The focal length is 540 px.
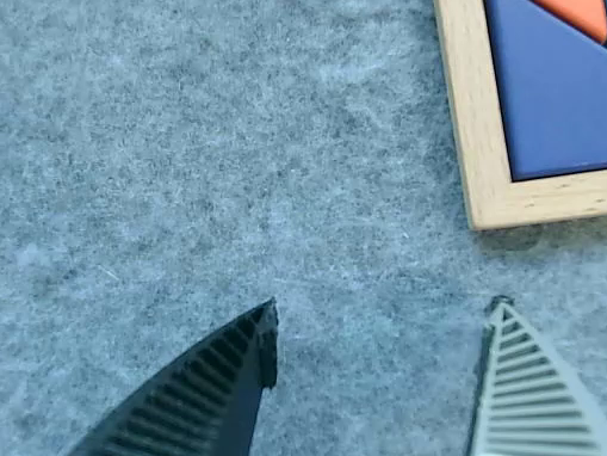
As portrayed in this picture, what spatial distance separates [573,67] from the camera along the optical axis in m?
0.121

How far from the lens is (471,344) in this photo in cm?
12.7

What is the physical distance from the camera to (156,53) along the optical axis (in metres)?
0.144

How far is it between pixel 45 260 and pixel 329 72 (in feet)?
0.295

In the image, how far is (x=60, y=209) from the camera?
0.474 feet

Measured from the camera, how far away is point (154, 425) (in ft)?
0.281

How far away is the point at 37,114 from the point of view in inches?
5.81

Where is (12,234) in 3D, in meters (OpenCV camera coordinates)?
(-0.079, 0.002, 0.145)

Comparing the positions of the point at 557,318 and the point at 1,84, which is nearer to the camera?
the point at 557,318

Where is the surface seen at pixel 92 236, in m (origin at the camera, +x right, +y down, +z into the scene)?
(-0.056, 0.002, 0.143)

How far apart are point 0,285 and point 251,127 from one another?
3.15 inches

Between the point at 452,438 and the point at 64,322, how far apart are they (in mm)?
101

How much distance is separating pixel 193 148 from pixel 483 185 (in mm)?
73

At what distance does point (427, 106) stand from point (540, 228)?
0.040 metres

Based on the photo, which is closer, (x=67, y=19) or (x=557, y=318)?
(x=557, y=318)

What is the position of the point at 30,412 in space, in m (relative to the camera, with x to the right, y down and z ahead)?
(-0.071, 0.048, 0.140)

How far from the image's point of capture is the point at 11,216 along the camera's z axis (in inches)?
5.74

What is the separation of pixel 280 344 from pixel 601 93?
0.303 ft

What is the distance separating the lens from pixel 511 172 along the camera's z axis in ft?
0.405

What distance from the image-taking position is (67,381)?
13.9cm
